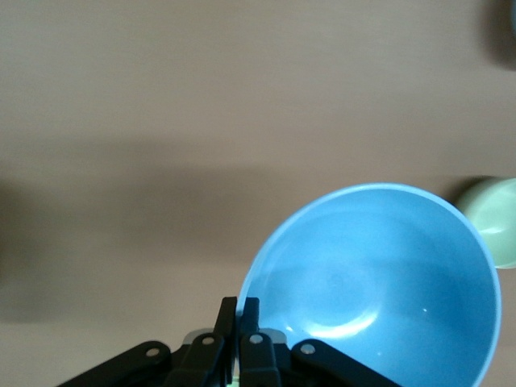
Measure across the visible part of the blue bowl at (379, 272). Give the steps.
Physical size ≈ 11.5 cm
Edge pixels: (269, 238), (500, 318)
Size in the image = √((500 - 269)² + (318 - 238)²) = 244 px
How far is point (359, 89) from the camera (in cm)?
40.7
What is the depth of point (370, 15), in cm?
37.9
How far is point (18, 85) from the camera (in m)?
0.38
